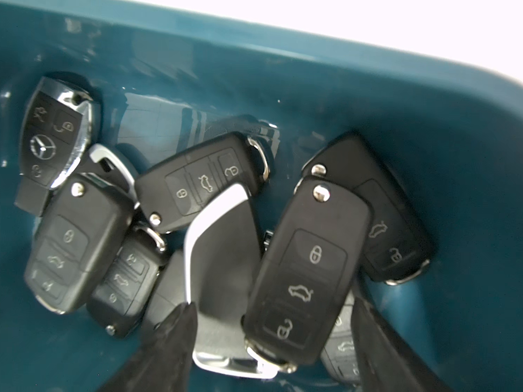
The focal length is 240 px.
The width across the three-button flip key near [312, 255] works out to three centimetres.
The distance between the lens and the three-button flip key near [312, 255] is nine centimetres.
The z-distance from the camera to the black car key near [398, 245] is ten centimetres.
